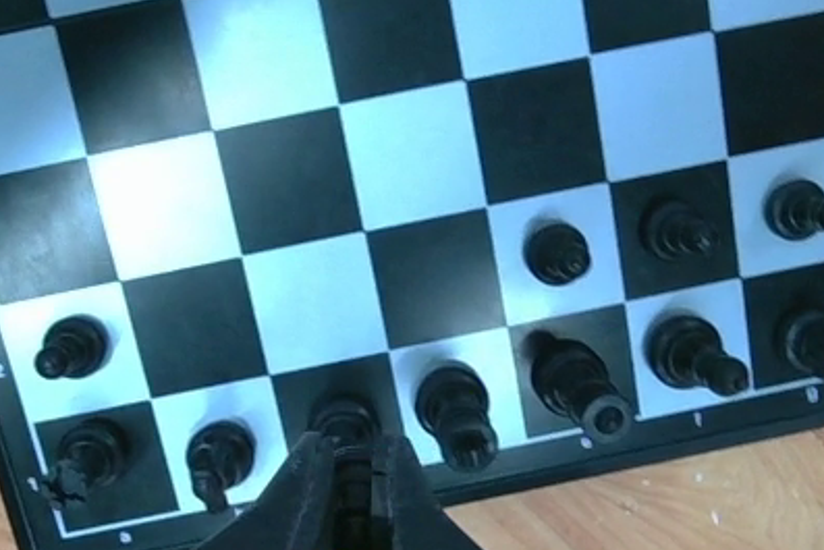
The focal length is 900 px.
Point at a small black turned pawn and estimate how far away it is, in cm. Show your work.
Pixel: (75, 343)
Endpoints: (42, 347), (108, 347)
Size in the image = 108 − 42 = 66 px
Actual size ≈ 1.7 cm
Distance from the camera = focal length × actual size ÷ size in the image = 900 × 1.7 ÷ 66 = 23.2 cm
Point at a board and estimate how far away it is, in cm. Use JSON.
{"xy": [270, 69], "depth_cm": 21.6}
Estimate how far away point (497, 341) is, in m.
0.233
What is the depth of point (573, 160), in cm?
22.5
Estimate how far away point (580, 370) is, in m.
0.225
